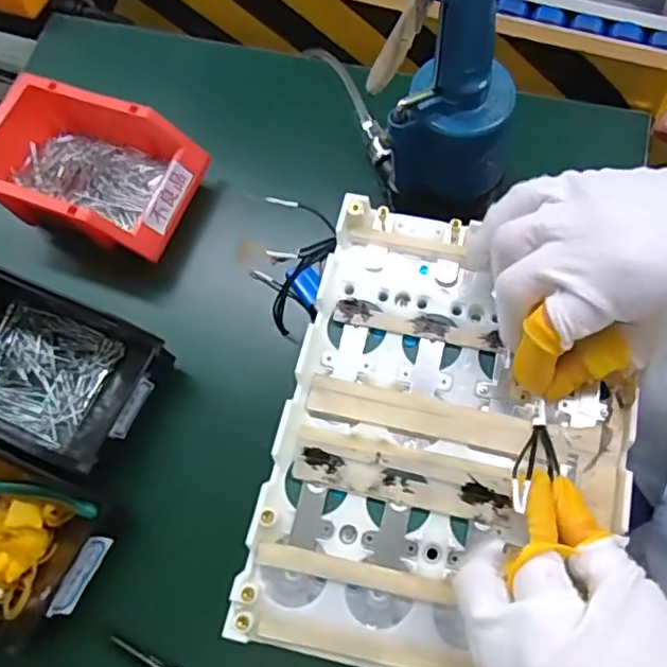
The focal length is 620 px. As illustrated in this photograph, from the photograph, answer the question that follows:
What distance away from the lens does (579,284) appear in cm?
25.7

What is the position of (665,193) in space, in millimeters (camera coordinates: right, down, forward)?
(157, -66, 270)

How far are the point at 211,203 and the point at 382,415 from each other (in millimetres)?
336

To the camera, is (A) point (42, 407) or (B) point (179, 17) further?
(B) point (179, 17)

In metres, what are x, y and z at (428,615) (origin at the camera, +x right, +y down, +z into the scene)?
(0.047, 0.133, 0.292)

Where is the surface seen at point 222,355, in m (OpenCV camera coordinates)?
(-0.089, 0.018, 0.533)

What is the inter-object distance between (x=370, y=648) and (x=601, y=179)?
0.248 m

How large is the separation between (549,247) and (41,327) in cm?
42.7

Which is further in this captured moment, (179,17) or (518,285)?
(179,17)

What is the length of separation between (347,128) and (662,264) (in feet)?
1.427

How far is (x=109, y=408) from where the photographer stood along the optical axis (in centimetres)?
52.1

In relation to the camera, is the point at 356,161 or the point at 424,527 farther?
the point at 356,161

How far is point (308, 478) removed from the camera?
12.55 inches

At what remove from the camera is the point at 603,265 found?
25.1 centimetres

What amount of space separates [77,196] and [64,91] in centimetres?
8.7

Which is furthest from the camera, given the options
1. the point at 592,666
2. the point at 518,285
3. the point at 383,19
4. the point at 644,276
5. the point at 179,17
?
the point at 179,17

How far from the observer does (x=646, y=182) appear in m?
0.283

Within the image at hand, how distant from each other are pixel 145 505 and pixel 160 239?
210mm

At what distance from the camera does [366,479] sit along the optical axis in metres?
0.314

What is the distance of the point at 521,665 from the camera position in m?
0.219

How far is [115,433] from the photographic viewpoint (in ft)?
1.523

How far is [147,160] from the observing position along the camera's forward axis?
1.840ft

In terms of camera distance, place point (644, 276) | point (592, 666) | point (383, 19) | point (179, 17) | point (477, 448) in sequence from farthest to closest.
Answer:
point (179, 17)
point (383, 19)
point (477, 448)
point (644, 276)
point (592, 666)
